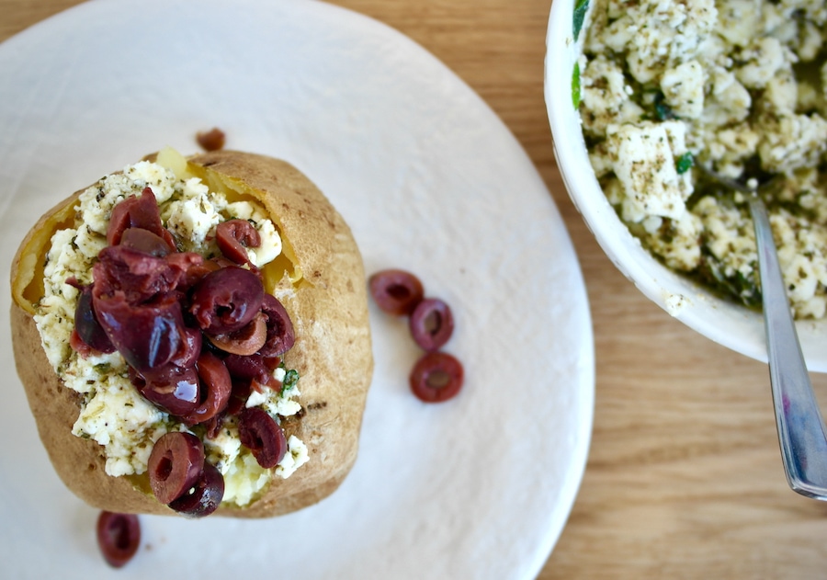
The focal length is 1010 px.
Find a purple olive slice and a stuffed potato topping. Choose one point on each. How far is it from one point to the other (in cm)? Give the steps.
Purple olive slice: at (175, 465), depth ≈ 23.9 cm
Stuffed potato topping: at (196, 336), depth ≈ 23.6 cm
Offset across the image ≈ 3.1 cm
Depth offset = 23.9 - 23.6 = 0.3 cm
Distance = √(offset across the image² + depth offset²) = √(3.1² + 0.3²) = 3.1 cm
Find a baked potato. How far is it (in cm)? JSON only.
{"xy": [287, 277], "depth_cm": 26.5}
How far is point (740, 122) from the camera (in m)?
0.307
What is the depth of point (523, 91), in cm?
33.0
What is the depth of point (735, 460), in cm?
33.6
